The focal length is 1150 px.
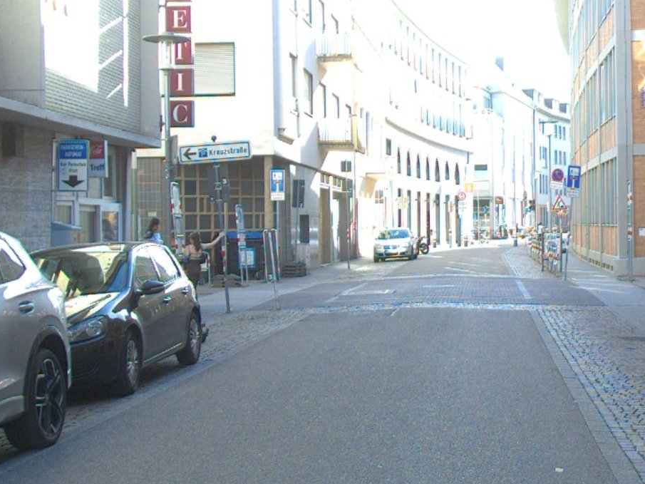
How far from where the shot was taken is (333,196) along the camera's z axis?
47.5 meters

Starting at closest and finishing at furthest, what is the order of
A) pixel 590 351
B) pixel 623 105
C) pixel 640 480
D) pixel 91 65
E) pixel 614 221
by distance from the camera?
pixel 640 480 < pixel 590 351 < pixel 91 65 < pixel 623 105 < pixel 614 221

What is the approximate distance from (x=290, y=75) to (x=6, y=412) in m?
28.2

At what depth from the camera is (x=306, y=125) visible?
4032 centimetres

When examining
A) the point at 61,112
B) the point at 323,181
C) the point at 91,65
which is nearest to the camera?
the point at 61,112

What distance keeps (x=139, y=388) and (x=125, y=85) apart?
11.4 m

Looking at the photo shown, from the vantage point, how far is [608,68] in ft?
121

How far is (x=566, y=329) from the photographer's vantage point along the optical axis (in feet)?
56.1

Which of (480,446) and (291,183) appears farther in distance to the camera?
(291,183)

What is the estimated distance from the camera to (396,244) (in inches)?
2021

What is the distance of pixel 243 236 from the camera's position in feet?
105

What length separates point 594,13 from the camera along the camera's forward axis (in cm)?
4082

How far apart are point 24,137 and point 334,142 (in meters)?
26.4

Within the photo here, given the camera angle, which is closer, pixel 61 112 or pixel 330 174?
pixel 61 112

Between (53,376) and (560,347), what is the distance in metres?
7.39

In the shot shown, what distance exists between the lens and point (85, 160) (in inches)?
711

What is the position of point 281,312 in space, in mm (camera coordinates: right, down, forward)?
(-756, 1279, 22298)

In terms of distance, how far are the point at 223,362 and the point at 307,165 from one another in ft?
88.3

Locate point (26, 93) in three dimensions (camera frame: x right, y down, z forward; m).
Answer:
(-4.19, -2.02, 17.10)

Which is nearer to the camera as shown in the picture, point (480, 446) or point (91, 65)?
point (480, 446)

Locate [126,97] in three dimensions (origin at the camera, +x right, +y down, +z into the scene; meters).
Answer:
(-3.67, -2.60, 22.36)

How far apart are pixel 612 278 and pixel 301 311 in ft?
41.5

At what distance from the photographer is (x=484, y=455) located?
767 centimetres
